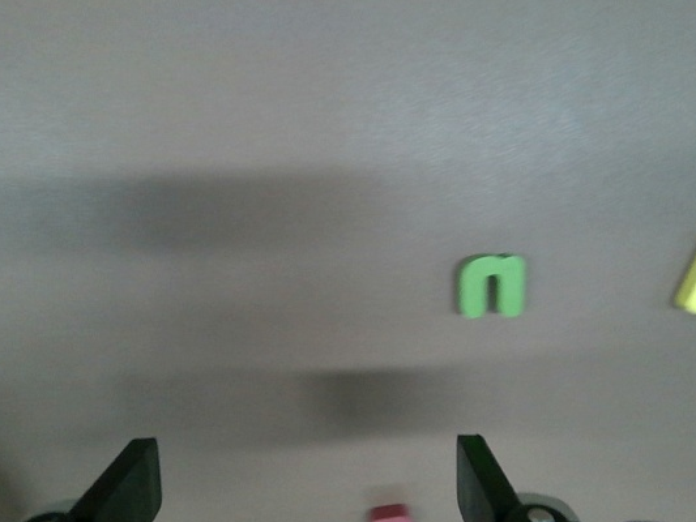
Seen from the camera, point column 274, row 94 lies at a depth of 19cm.
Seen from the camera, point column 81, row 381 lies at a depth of 21cm.
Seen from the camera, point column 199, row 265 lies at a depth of 20cm.
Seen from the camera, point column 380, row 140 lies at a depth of 19cm.
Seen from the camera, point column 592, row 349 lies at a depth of 20cm.
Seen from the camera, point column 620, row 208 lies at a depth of 19cm.
